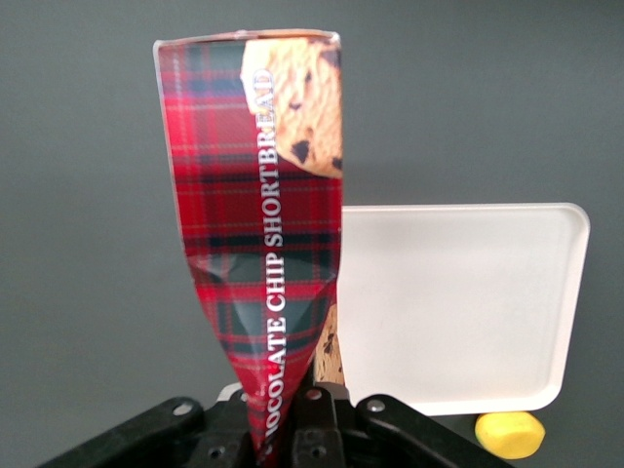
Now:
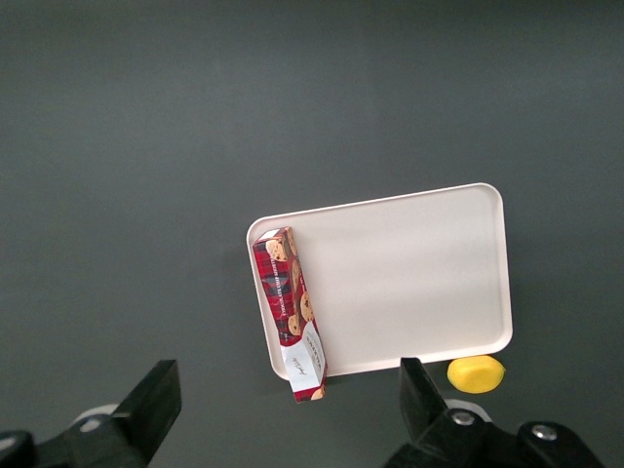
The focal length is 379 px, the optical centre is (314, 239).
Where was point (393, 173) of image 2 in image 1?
[460, 174]
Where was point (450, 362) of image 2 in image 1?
[480, 416]
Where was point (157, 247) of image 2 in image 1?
[122, 228]
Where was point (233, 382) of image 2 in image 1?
hidden
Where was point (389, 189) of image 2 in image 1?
[451, 195]
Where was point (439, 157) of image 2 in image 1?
[523, 163]
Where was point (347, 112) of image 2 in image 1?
[417, 81]
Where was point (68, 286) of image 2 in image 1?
out of view
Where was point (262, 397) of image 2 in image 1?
hidden
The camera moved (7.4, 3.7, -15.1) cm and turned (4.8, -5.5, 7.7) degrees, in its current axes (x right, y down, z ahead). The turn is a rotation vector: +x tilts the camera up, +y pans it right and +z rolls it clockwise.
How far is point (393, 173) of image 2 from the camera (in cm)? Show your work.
In image 1: (460, 174)
Lens distortion: small
With the camera's turn undone = (460, 174) rotated by (-4.8, 5.5, -7.7) degrees = (493, 182)
Shift in x = 493 - 393 = 100 px
Pixels from centre = 493 - 314 = 179 px
Depth = (focal length × move right - pixels from centre × move ahead) / shift = (379 × 7.4 - 179 × (-15.1)) / 100 = (2804.6 - (-2702.9)) / 100 = 5507.5 / 100 = 55.1 cm
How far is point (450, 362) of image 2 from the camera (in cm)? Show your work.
In image 1: (480, 416)
Lens distortion: small
With the camera's turn undone = (480, 416) rotated by (-4.8, 5.5, -7.7) degrees = (561, 438)
Shift in x = 561 - 450 = 111 px
Pixels from centre = 561 - 314 = 247 px
Depth = (focal length × move right - pixels from centre × move ahead) / shift = (379 × 7.4 - 247 × (-15.1)) / 111 = (2804.6 - (-3729.7)) / 111 = 6534.3 / 111 = 58.9 cm
